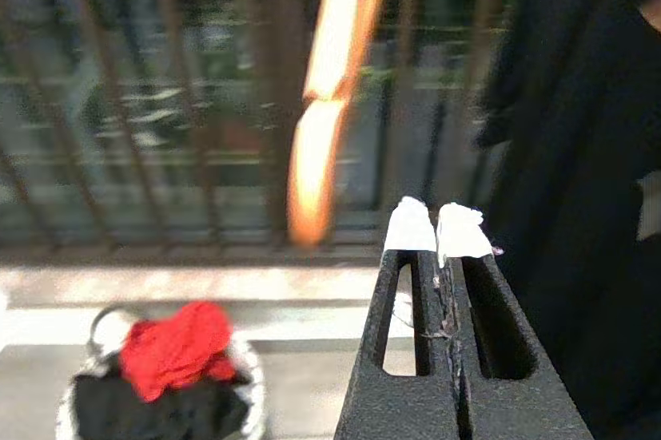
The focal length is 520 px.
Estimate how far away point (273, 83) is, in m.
0.968
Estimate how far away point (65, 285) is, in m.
1.258
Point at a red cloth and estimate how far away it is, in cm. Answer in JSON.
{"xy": [172, 353], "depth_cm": 101.4}
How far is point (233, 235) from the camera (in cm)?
127.3
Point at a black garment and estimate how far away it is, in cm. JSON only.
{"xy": [147, 438], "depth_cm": 94.5}
